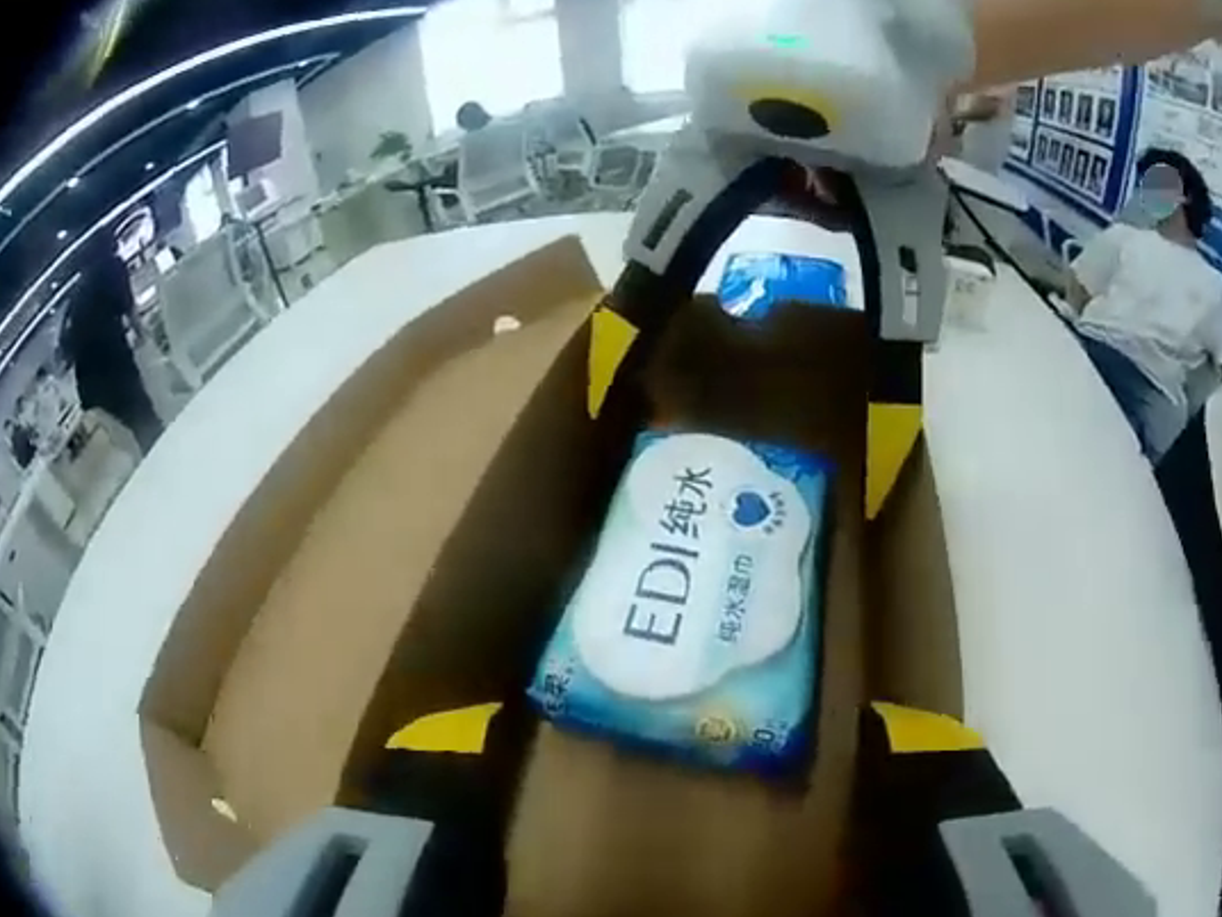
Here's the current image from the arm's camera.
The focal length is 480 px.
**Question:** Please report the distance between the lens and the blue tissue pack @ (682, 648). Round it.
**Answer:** Approximately 15 cm.

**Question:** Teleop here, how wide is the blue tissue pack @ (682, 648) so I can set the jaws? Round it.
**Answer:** About 8 cm.

